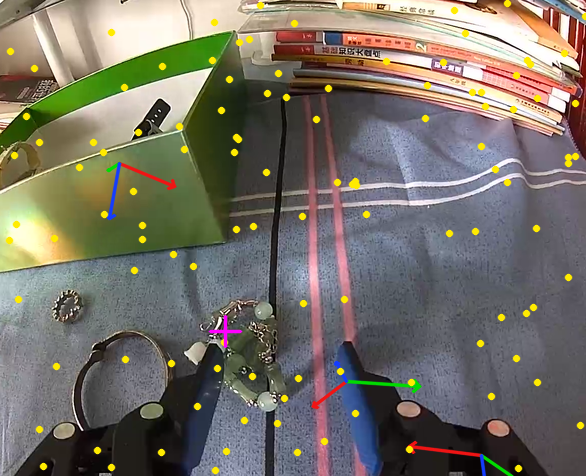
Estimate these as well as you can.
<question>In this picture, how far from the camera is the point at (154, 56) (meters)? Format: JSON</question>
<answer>{"result_m": 0.250}</answer>
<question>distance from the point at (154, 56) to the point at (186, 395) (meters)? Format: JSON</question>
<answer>{"result_m": 0.304}</answer>
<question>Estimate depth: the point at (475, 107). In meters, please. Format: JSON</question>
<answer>{"result_m": 0.240}</answer>
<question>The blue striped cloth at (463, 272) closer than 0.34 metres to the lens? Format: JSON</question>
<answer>{"result": true}</answer>
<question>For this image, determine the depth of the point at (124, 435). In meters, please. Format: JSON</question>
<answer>{"result_m": 0.056}</answer>
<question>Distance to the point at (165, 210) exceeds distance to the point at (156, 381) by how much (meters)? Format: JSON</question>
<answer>{"result_m": 0.025}</answer>
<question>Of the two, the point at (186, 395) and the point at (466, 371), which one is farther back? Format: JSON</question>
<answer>{"result": "point at (466, 371)"}</answer>
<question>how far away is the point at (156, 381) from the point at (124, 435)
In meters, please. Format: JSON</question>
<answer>{"result_m": 0.071}</answer>
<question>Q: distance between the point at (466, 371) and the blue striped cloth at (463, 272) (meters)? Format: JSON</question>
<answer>{"result_m": 0.051}</answer>
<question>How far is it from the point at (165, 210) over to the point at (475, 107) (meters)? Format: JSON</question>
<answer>{"result_m": 0.276}</answer>
